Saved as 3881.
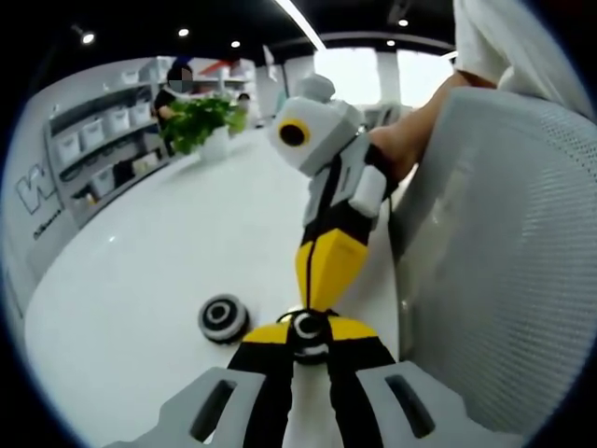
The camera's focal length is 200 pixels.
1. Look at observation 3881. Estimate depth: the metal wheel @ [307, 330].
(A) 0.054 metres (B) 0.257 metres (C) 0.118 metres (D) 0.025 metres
C
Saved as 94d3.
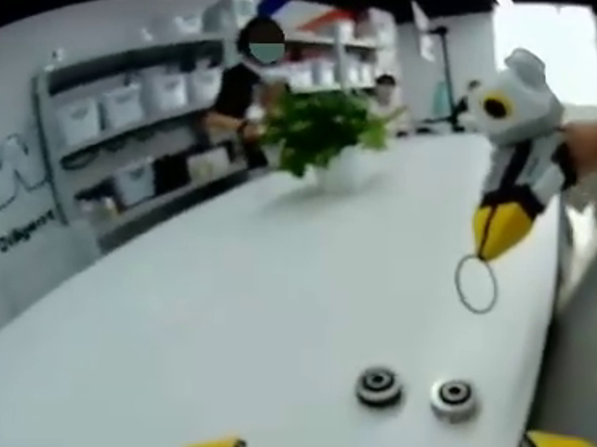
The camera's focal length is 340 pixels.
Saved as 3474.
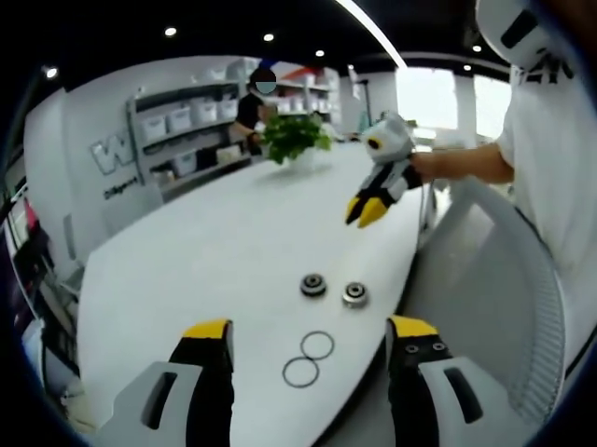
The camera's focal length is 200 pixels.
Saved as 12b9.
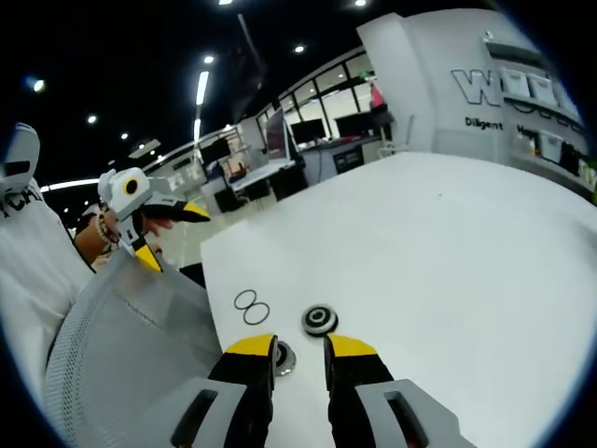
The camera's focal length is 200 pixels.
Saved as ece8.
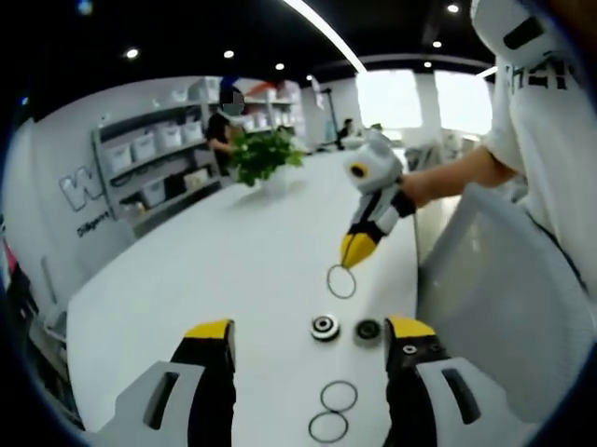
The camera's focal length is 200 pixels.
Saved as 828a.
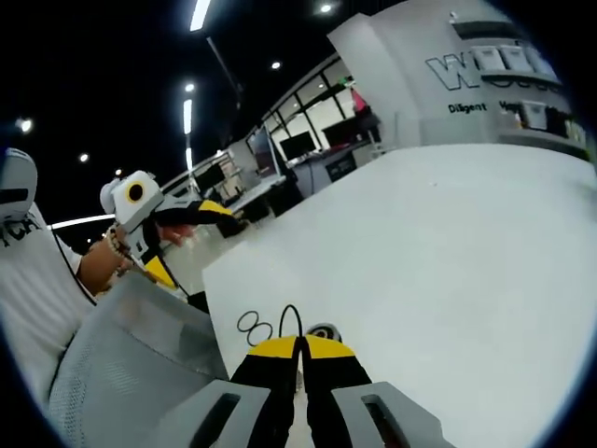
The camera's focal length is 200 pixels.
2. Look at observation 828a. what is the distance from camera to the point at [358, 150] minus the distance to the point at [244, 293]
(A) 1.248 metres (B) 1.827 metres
B
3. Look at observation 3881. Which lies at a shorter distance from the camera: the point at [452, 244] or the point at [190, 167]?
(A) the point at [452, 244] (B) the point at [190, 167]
A
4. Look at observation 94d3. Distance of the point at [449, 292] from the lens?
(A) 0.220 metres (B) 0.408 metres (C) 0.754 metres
B
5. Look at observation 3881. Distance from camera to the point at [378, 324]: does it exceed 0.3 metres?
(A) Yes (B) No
B
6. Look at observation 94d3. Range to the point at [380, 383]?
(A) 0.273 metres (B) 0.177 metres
A
